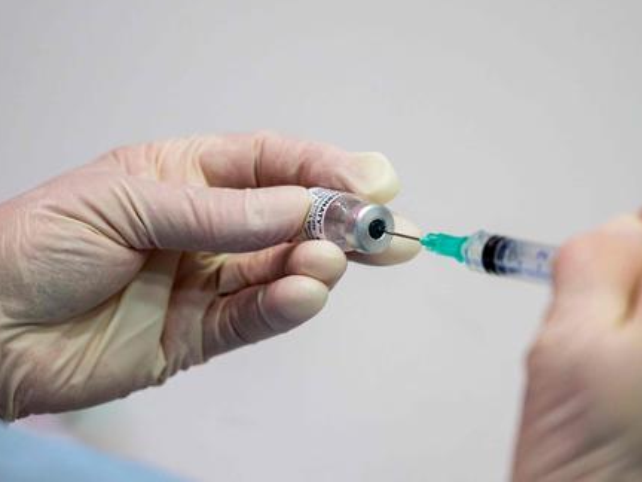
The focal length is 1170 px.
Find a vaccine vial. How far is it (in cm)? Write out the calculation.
Pixel: (348, 220)
Edges: (311, 209), (390, 235)
Size in the image = √((390 - 311)² + (235 - 209)²) = 83 px
Real size ≈ 2.3 cm
Distance = focal length · real size / size in the image = 1170 · 2.3 / 83 = 32.4 cm
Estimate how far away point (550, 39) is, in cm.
38.2
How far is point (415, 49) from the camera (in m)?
0.40
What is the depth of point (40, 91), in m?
0.45
